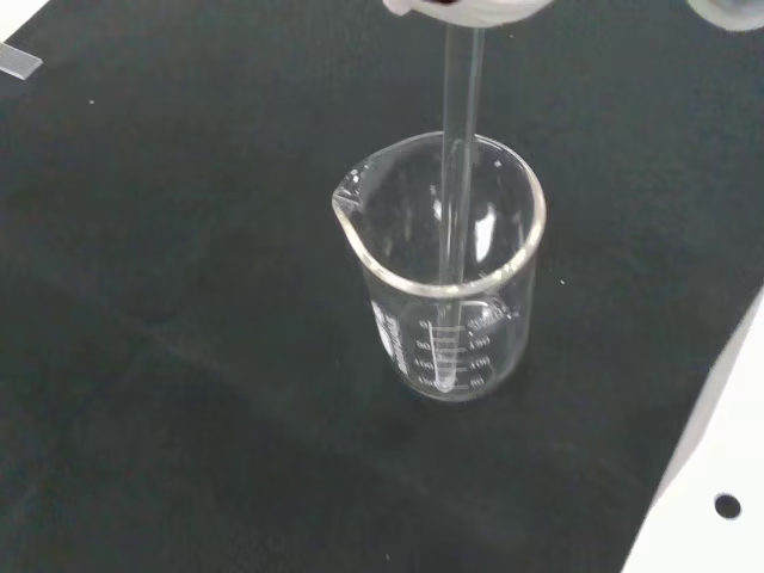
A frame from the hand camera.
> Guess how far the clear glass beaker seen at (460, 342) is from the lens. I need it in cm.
Approximately 26.3 cm
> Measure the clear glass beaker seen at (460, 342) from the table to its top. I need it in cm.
Approximately 9.8 cm
